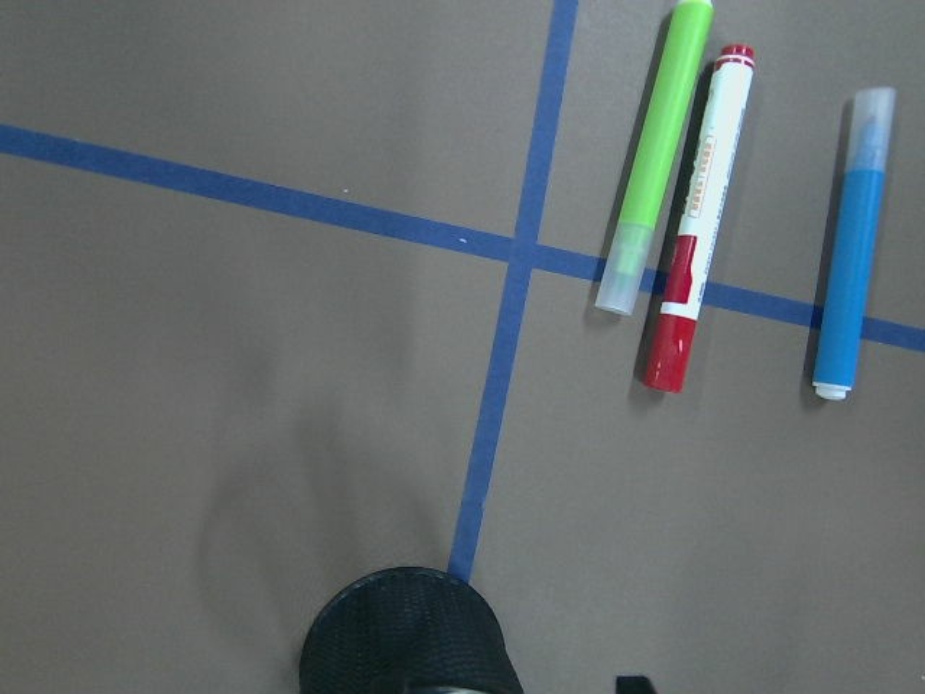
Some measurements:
the blue pen longest visible dimension ... 13.5 cm
the blue pen range from camera ... 28.7 cm
